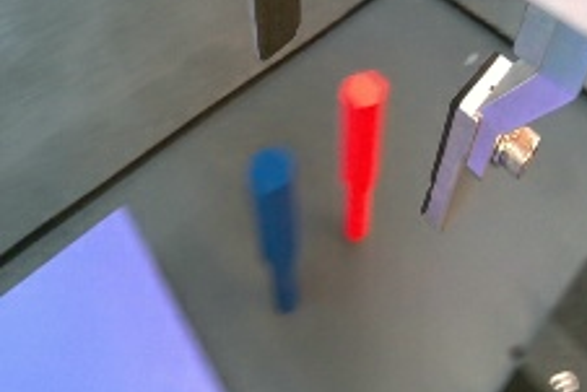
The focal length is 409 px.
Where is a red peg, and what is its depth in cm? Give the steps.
Position in the image: (362, 152)
Opposite edges: (363, 71), (363, 237)
Apparent span = 237 - 71 = 166 px
Real span ≈ 9.9 cm
Depth = focal length × real span / apparent span = 409 × 9.9 / 166 = 24.4 cm
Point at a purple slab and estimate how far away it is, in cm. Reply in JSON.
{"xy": [104, 367], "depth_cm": 19.7}
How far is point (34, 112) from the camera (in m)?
0.291
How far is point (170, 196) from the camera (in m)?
0.317
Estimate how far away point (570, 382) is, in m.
0.230
